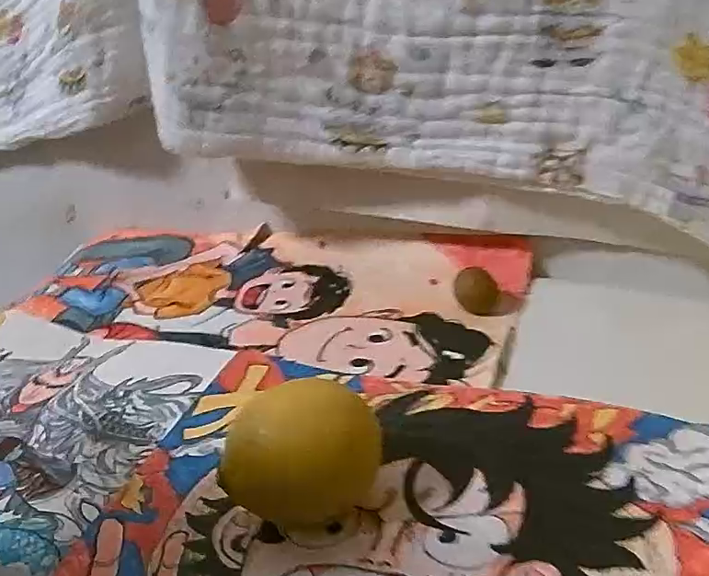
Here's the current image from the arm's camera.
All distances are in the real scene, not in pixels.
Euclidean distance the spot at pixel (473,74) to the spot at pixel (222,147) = 0.163m
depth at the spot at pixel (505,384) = 0.345m
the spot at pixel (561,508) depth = 0.254m
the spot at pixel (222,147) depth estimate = 0.436m
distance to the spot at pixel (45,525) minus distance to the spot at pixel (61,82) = -0.239m
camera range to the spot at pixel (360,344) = 0.392m
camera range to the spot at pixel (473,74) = 0.400m
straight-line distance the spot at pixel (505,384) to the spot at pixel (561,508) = 0.099m
